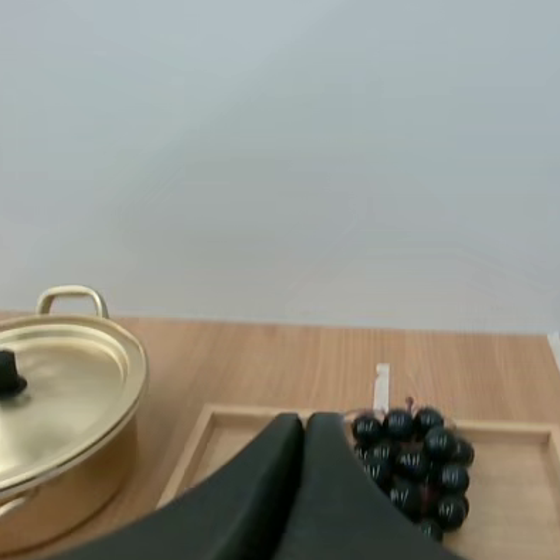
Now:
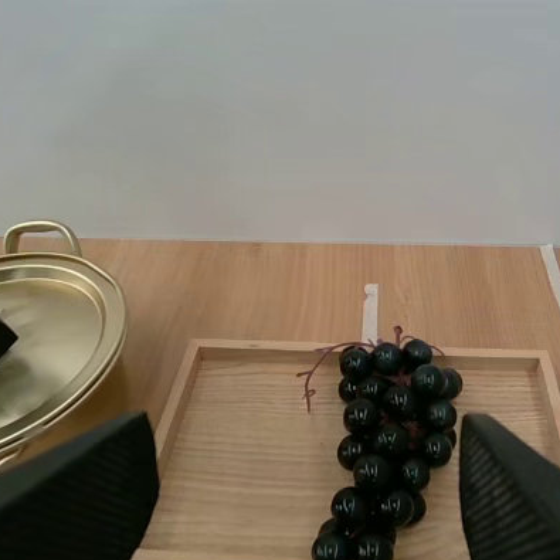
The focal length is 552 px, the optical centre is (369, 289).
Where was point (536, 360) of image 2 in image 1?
[548, 434]
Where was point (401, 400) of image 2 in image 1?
[414, 460]
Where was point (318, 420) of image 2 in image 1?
hidden
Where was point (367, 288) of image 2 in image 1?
[379, 367]
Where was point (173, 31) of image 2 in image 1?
[214, 127]
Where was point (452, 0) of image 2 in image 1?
[461, 105]
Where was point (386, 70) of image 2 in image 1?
[401, 164]
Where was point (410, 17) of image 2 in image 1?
[424, 119]
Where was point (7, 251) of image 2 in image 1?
[39, 314]
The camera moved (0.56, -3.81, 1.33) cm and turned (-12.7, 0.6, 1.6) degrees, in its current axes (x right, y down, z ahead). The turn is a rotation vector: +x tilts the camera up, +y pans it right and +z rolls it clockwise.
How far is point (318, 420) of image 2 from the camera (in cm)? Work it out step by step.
Same point in image 1: hidden, so can't triangulate
Depth ≈ 36.7 cm
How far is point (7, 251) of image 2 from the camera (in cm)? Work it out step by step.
Same point in image 1: (39, 314)
Lens distortion: small
Corrected for the turn = (39, 314) rotated by (12.7, -0.6, -1.6) degrees = (26, 200)
Parallax in y = 200 - 251 = -51 px
Pixels from centre = 200 - 289 = -89 px
Depth = (focal length · move down - pixels from centre · move ahead) / parallax = (552 · (-3.81) - (-89) · 1.33) / (-51) = (-2103.12 - (-118.37)) / (-51) = -1984.75 / (-51) = 38.9 cm
